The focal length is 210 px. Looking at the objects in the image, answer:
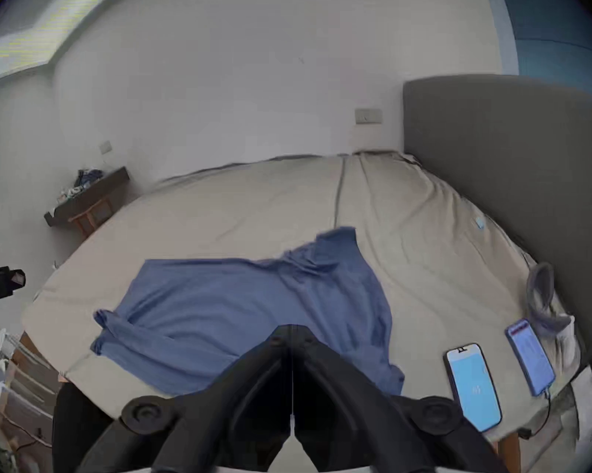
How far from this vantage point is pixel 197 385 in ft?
0.860

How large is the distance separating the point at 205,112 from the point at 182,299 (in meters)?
1.334

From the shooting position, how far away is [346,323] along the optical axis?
34.1 centimetres

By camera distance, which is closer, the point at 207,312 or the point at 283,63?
the point at 207,312

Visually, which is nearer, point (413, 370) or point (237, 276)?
point (413, 370)

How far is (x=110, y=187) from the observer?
1.278 meters

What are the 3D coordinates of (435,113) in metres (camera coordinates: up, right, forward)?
(0.605, 0.685, 0.768)

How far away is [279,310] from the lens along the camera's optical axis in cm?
39.4

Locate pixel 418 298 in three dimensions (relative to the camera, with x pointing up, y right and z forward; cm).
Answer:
(-12.4, 25.1, 37.1)

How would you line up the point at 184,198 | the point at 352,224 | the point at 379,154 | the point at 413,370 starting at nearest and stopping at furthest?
the point at 413,370, the point at 352,224, the point at 184,198, the point at 379,154

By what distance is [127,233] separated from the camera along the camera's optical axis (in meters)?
0.798

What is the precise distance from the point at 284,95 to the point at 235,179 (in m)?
0.644

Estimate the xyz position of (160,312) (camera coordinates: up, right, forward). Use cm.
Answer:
(-17.7, -31.8, 40.4)

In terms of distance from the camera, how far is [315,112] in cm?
121.8

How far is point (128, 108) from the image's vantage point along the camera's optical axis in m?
1.138

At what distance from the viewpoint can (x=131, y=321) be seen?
0.380 metres

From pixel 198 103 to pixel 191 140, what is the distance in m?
0.282

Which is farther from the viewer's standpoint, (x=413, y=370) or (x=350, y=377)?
(x=413, y=370)

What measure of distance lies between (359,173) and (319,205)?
390 mm

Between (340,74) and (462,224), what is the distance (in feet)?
3.726

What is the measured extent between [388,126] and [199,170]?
55.69 inches

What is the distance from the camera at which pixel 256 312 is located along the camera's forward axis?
0.394m

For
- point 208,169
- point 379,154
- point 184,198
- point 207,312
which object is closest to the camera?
point 207,312
